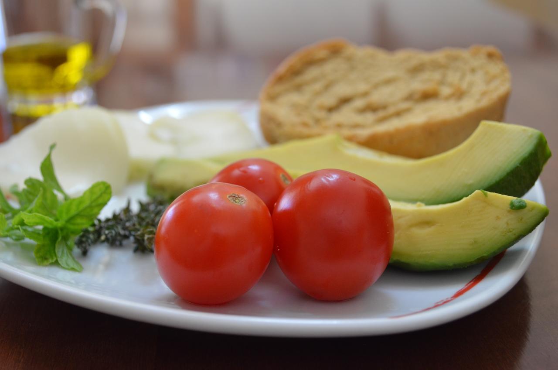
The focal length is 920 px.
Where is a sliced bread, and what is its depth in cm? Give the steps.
Position in the image: (384, 95)
Edges: (259, 100), (509, 91)
Size in pixels = √((509 - 259)² + (100 - 91)²) = 250 px
Actual size ≈ 9.3 cm
Distance from the camera = focal length × actual size / size in pixels = 920 × 9.3 / 250 = 34.2 cm
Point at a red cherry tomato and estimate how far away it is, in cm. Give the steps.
Position in the image: (332, 234)
Edges: (328, 169), (337, 300)
Size in pixels = √((337 - 328)² + (300 - 169)²) = 131 px
Actual size ≈ 3.2 cm
Distance from the camera = focal length × actual size / size in pixels = 920 × 3.2 / 131 = 22.5 cm
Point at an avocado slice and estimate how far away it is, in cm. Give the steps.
Position in the image: (390, 174)
Edges: (151, 174), (547, 159)
Size in pixels = √((547 - 151)² + (174 - 159)²) = 396 px
Actual size ≈ 11.0 cm
Distance from the camera = focal length × actual size / size in pixels = 920 × 11.0 / 396 = 25.6 cm
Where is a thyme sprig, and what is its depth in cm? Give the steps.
Position in the image: (125, 228)
Edges: (75, 244), (168, 204)
Size in pixels = √((168 - 75)² + (244 - 204)²) = 101 px
Actual size ≈ 2.9 cm
Distance from the camera = focal length × actual size / size in pixels = 920 × 2.9 / 101 = 26.4 cm
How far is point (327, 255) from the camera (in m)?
0.22
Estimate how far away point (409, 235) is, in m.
0.24
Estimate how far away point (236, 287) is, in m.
0.22
